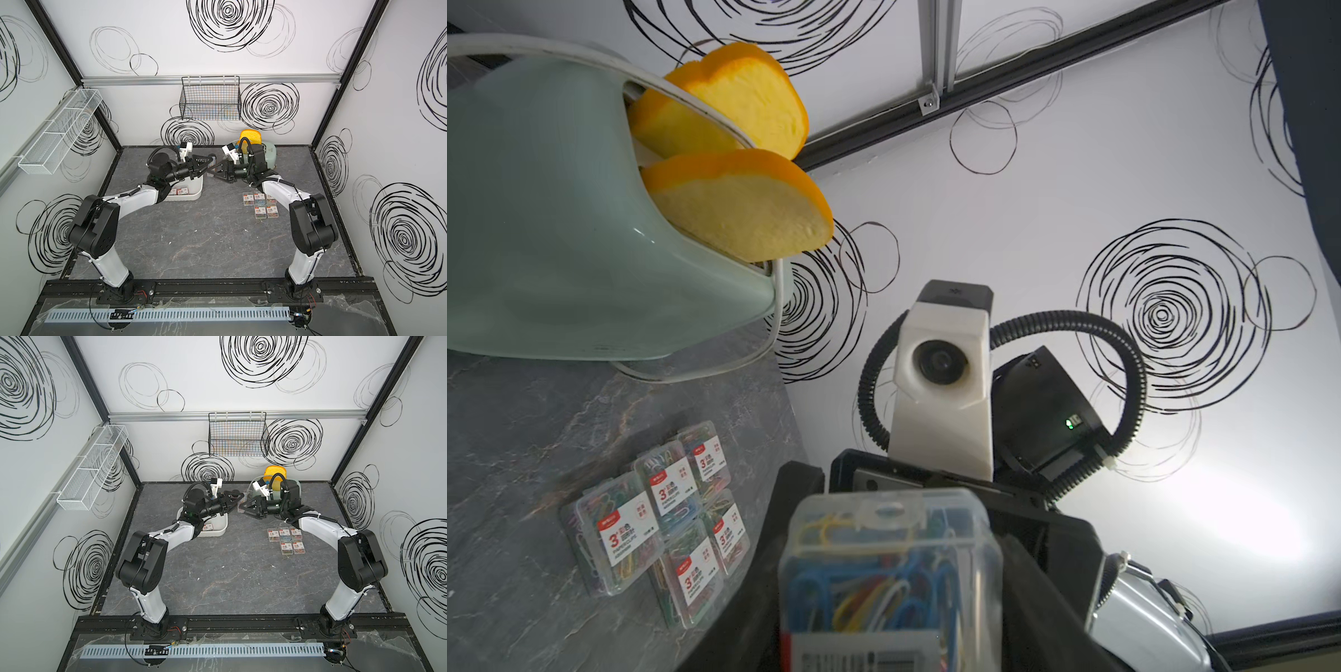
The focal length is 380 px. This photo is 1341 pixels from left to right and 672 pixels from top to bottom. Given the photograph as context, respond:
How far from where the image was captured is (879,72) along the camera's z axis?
1.918 ft

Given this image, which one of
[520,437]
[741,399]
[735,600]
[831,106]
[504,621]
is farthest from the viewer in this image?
[831,106]

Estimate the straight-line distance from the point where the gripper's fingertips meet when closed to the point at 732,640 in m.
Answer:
0.042

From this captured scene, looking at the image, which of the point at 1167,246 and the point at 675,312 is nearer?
the point at 675,312

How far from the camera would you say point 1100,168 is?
0.674m

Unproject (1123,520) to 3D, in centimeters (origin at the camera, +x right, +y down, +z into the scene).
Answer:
(42.5, 31.9, 69.3)

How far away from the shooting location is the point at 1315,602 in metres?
0.669

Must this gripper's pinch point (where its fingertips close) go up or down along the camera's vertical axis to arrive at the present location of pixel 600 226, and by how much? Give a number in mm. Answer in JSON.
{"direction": "up", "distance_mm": 104}

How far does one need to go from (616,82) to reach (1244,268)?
890 millimetres

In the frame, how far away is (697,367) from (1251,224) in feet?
2.996

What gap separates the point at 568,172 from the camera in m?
0.182

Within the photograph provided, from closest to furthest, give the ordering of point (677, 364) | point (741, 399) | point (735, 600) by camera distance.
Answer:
point (735, 600) → point (677, 364) → point (741, 399)

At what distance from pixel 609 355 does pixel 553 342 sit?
59 millimetres

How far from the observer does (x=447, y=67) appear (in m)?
0.276

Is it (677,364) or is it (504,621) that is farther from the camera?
(677,364)

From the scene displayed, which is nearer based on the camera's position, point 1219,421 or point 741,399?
point 741,399

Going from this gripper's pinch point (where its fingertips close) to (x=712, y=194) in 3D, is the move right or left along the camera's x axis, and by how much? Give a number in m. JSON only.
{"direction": "left", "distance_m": 0.103}

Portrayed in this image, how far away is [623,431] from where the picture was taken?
0.331 m

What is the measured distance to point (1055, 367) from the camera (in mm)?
224

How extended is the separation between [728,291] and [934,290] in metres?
0.186

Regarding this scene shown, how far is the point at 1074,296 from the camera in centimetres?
68.5

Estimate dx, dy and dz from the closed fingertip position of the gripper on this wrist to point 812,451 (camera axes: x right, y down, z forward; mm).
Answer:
(-159, 163, 639)

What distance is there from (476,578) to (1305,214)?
1.096 metres

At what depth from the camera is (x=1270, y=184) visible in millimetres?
654

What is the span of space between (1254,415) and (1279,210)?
1.103 ft

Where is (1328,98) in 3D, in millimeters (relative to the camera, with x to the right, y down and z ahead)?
(680, -348, 594)

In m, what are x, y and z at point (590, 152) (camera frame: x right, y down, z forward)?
(-0.149, -0.084, 0.183)
